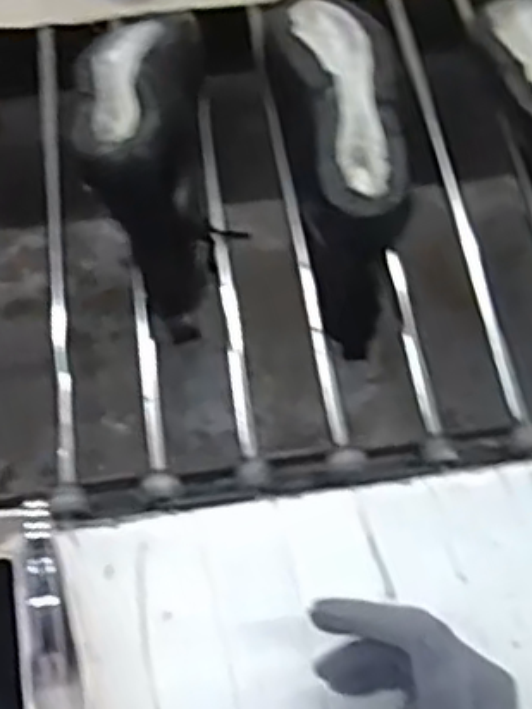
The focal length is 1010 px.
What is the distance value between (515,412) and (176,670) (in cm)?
27.6

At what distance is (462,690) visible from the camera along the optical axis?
438 mm

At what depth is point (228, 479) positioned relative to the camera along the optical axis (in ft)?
2.02

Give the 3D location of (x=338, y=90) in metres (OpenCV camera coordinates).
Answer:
(0.049, -0.181, 0.693)

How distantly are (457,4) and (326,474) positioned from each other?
451mm

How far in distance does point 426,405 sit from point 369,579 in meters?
0.15

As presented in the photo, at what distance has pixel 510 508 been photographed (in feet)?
1.90

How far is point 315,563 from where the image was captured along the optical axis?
1.830 ft

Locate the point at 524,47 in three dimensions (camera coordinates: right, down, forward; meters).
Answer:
(0.181, -0.216, 0.720)

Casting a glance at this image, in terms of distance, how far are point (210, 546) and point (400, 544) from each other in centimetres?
10.5

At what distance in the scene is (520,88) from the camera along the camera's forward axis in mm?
679

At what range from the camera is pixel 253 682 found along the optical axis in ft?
1.73

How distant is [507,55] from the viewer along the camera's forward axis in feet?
2.33

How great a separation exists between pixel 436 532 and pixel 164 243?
0.816 ft

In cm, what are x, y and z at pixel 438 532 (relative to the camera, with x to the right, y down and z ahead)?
(9.5, 9.9, 57.1)

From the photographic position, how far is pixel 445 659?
442 mm

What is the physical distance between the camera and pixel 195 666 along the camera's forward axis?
0.53 meters
